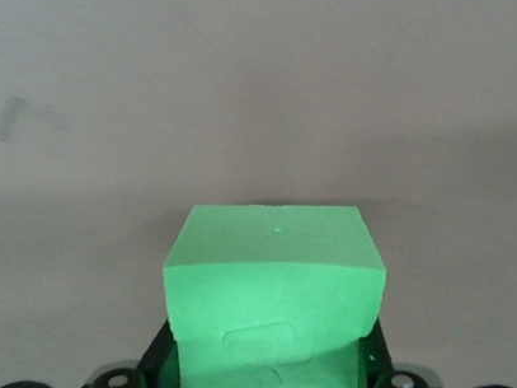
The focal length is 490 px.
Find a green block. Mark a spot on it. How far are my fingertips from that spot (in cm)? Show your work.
Where the fingertips would meet: pixel (272, 356), depth ≈ 16.4 cm
Green block: pixel (272, 288), depth ≈ 13.4 cm
Forward = object depth - fingertip depth = 13.4 - 16.4 = -3.0 cm
Right of the fingertips ≈ 0.2 cm
Down from the fingertips ≈ -3.0 cm
Distance = √(forward² + right² + down²) = √((-3.0)² + 0.2² + (-3.0)²) = 4.2 cm
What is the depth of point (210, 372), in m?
0.14
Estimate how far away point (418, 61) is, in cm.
20.5
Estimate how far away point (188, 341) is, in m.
0.14
